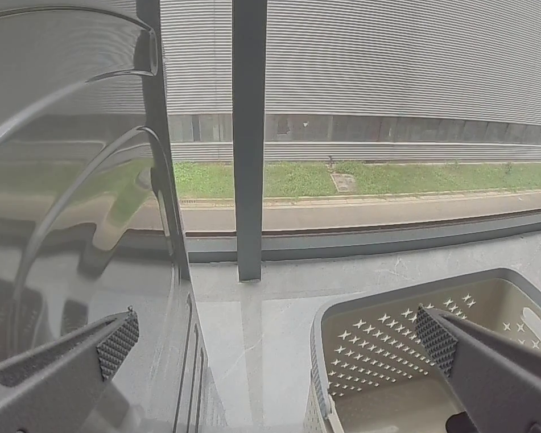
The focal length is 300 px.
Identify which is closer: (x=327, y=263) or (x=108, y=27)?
(x=108, y=27)

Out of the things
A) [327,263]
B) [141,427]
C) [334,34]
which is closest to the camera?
[141,427]

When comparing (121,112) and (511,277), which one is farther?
(511,277)

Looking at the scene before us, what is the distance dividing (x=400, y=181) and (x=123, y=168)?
88.8 cm

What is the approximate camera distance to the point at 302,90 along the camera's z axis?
0.723 meters

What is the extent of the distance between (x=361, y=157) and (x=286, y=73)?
1.112 feet

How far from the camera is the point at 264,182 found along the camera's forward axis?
2.877ft

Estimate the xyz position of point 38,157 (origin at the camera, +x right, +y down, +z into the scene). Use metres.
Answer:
(-0.110, -0.024, 0.116)

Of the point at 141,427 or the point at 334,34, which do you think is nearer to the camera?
the point at 141,427

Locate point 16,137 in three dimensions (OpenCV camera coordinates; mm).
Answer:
(-109, -29, 99)

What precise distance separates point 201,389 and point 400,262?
0.710 metres

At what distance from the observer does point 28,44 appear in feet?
0.307

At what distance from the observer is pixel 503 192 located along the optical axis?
1.005m

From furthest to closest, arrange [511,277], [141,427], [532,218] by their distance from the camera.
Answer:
[532,218], [511,277], [141,427]

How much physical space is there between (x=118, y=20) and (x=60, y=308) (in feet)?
0.653

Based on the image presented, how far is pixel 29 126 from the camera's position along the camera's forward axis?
106 mm

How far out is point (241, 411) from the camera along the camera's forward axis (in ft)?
1.858

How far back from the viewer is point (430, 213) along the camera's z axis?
1.013 m

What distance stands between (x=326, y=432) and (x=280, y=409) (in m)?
0.335

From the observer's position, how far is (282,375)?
637 millimetres

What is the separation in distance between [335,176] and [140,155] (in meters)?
0.711

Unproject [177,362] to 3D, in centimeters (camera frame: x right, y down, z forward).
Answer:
(-12.4, 20.2, 38.1)

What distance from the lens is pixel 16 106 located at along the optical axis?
0.314 feet
